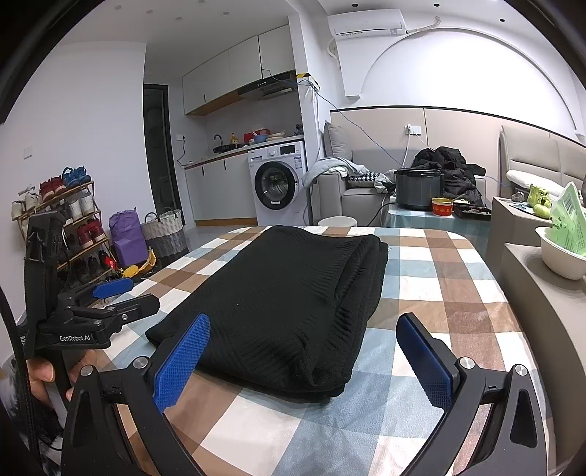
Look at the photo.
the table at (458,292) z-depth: 0.273 m
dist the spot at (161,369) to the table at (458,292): 0.355 m
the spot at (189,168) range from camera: 2.916 m
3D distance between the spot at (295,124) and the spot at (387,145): 1.137 m
